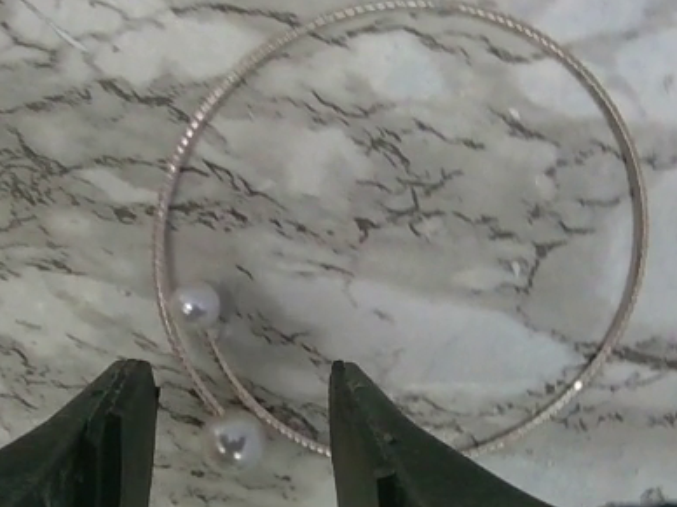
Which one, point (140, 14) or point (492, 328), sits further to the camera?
point (492, 328)

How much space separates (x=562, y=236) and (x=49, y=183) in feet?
0.384

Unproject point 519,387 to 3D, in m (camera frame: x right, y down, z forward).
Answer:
(0.043, 0.033, 0.187)

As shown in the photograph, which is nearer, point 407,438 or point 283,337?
point 407,438

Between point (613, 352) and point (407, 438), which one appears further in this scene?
point (613, 352)

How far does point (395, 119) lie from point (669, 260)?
0.073m

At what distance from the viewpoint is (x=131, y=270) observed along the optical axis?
0.171 metres

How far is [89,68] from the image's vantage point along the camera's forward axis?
16.0cm

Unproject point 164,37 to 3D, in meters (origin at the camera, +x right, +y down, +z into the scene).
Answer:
(-0.037, -0.046, 0.161)

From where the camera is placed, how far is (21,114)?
161mm

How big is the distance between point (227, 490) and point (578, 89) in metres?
0.125

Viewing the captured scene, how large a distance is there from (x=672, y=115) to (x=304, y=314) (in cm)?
9.3

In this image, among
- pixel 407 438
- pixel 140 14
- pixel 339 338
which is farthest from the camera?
pixel 339 338

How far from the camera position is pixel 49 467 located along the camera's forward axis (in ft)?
0.279

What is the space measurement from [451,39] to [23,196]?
100mm

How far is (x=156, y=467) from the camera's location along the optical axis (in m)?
0.183

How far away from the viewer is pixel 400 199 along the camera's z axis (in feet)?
0.570

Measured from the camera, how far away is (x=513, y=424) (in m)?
0.189

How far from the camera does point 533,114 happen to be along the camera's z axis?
173 mm

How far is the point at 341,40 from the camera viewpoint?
165 millimetres

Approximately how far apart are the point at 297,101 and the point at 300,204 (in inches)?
0.89

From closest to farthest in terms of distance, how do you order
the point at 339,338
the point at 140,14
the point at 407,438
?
1. the point at 407,438
2. the point at 140,14
3. the point at 339,338

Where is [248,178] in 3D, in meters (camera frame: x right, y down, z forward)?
(-0.020, -0.017, 0.169)
